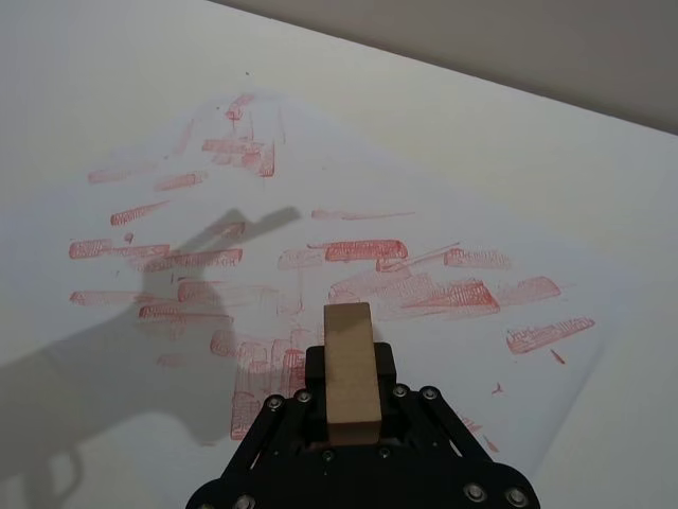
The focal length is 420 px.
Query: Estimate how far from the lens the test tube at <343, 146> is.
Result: not found
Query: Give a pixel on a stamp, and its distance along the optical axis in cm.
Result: <348, 337>, 15.3 cm
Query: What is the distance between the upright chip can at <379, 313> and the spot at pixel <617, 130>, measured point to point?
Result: no upright chip can in view
